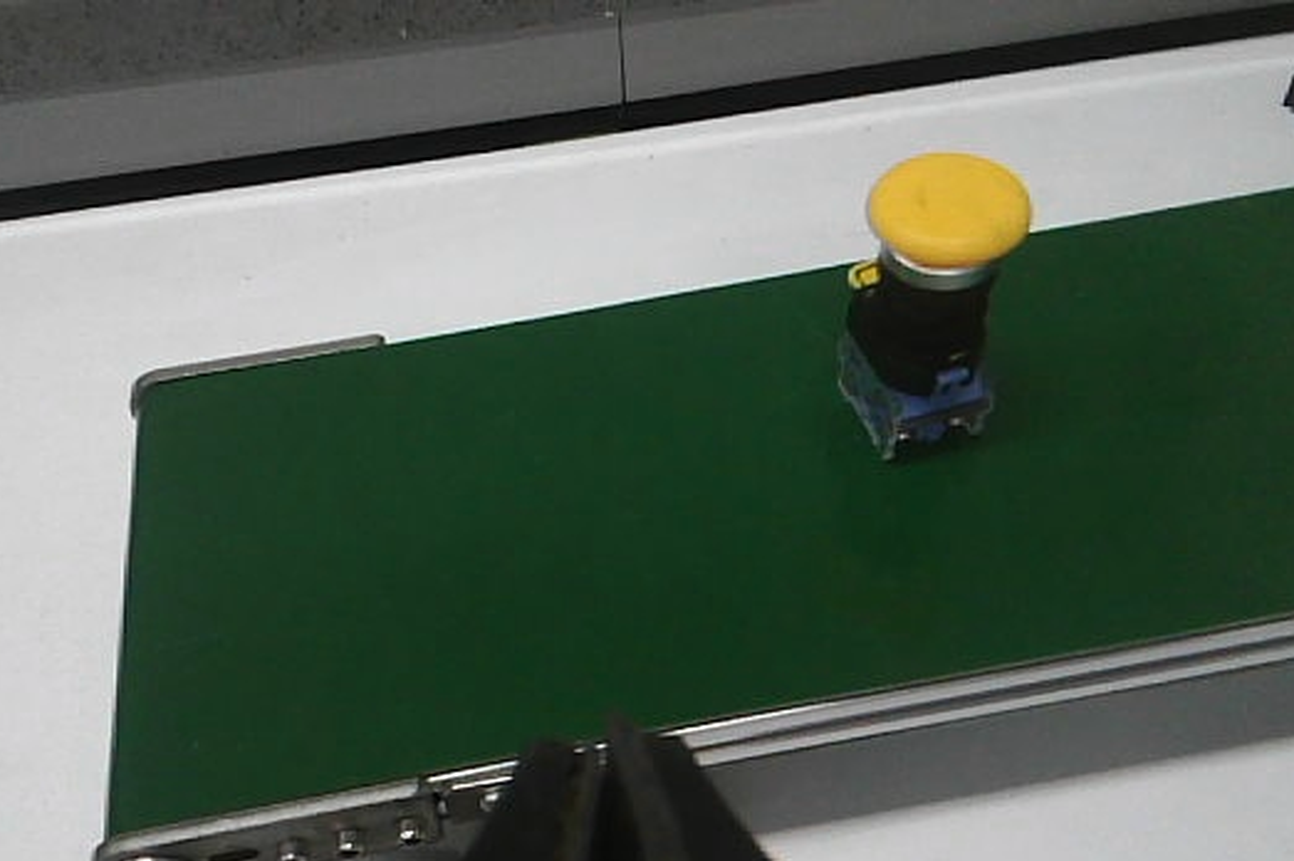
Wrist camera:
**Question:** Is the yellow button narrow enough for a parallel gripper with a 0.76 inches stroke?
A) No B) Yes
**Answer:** A

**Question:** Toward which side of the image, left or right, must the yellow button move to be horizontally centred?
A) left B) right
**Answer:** A

